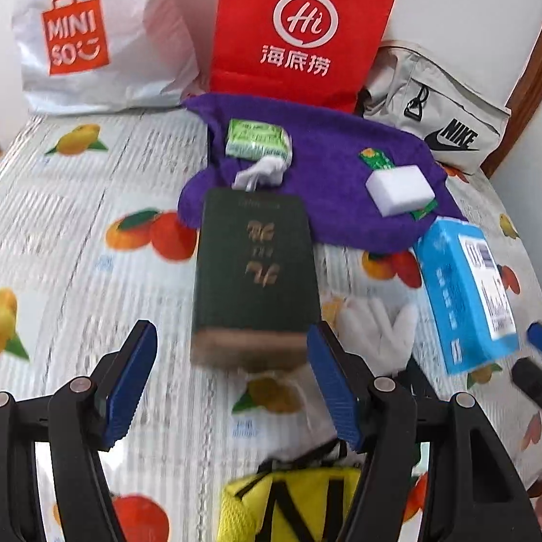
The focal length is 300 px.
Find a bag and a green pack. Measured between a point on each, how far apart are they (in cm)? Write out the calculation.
Bag: pixel (299, 17), depth ≈ 28.5 cm
Green pack: pixel (258, 140), depth ≈ 30.4 cm
Offset in the image plane ≈ 18.8 cm
Depth offset = 30.4 - 28.5 = 1.9 cm
Total distance = √(offset in the image plane² + depth offset²) = √(18.8² + 1.9²) = 18.9 cm
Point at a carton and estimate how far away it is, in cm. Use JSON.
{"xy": [463, 287], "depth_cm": 21.4}
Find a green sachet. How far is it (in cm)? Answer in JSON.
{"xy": [376, 159], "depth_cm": 36.4}
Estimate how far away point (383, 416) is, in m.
0.06
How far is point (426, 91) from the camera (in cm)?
34.8
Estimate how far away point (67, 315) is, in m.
0.20
